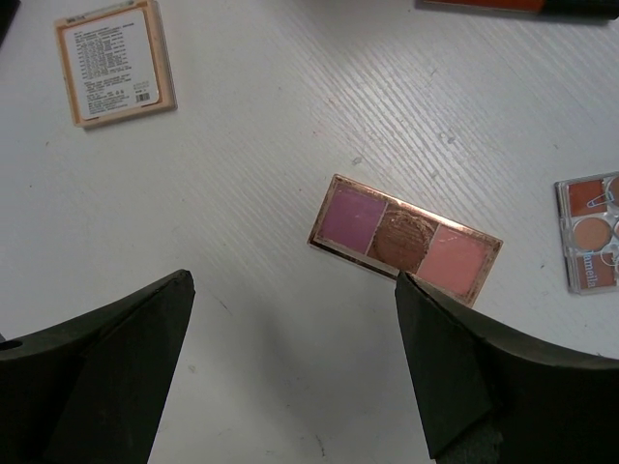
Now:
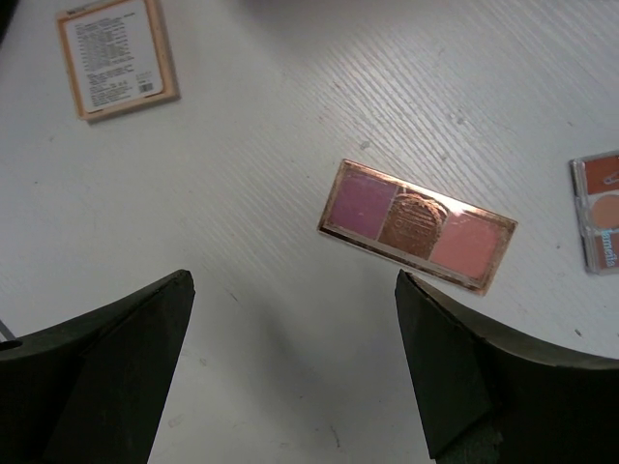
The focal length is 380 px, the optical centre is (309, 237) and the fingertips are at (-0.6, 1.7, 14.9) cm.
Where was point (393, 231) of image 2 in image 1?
[382, 246]
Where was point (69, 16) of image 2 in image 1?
[68, 24]
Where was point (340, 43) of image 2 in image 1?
[335, 60]
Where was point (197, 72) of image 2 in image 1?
[194, 83]
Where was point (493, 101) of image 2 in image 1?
[483, 123]
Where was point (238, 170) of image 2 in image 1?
[231, 181]
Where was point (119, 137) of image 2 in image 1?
[115, 145]
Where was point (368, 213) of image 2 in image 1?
[357, 227]
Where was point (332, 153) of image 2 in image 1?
[324, 167]
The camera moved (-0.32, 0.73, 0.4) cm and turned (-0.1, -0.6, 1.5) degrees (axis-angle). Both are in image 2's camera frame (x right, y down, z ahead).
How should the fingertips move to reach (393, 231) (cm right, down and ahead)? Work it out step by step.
Match in image 1: (382, 246)
Lens distortion: small
Corrected for the turn = (382, 246) rotated by (0.1, 0.6, -1.5) degrees = (386, 243)
Disparity in y = 243 − 231 = 12 px
Pixels from centre = 243 − 237 = 6 px
Depth = (focal length × move down − pixels from centre × move ahead) / disparity = (380 × 0.73 − 6 × 0.4) / 12 = (277.4 − 2.4) / 12 = 275 / 12 = 22.9 cm
Right of the camera = (x − centre x) × depth / focal length = (393 − 309) × 22.9 / 380 = 5.1 cm
Down from the camera = (y − centre y) × depth / focal length = (231 − 237) × 22.9 / 380 = -0.4 cm
Offset = (right, down, depth) − fingertips = (5.1, -0.4, 22.9) − (-0.6, 1.7, 14.9) = (5.7, -2.1, 8.0) cm
Between the fingers? no
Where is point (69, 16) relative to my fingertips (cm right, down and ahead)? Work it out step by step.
Match in image 1: (68, 24)
Lens distortion: small
Corrected for the turn = (68, 24) rotated by (0.1, 0.6, -1.5) degrees = (68, 31)
Disparity in y = 31 − 16 = 15 px
Pixels from centre = 31 − 237 = -206 px
Depth = (focal length × move down − pixels from centre × move ahead) / disparity = (380 × 0.73 − (-206) × 0.4) / 15 = (277.4 − (-82.4)) / 15 = 359.8 / 15 = 24.0 cm
Right of the camera ≈ -15.5 cm
Down from the camera ≈ -14.2 cm
Offset = (right, down, depth) − fingertips = (-15.5, -14.2, 24.0) − (-0.6, 1.7, 14.9) = (-14.9, -15.9, 9.1) cm
Between the fingers? no
